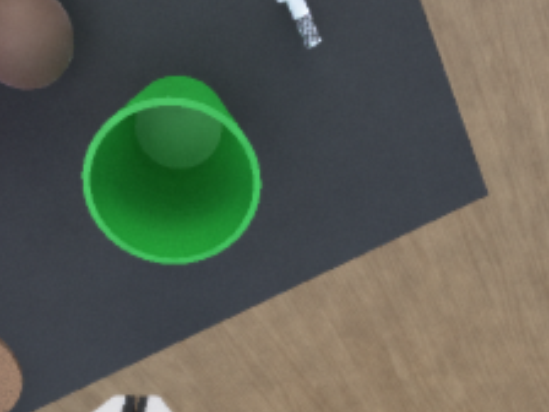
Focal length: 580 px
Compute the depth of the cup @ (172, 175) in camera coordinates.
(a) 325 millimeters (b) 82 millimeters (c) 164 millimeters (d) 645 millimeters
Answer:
a
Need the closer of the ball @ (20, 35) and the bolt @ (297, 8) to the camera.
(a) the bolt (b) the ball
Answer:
b
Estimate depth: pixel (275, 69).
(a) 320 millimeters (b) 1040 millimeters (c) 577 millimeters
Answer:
a
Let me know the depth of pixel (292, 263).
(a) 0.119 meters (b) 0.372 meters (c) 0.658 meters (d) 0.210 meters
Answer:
b
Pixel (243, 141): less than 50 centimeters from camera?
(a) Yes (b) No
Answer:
a
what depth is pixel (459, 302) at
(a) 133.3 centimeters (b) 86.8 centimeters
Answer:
a
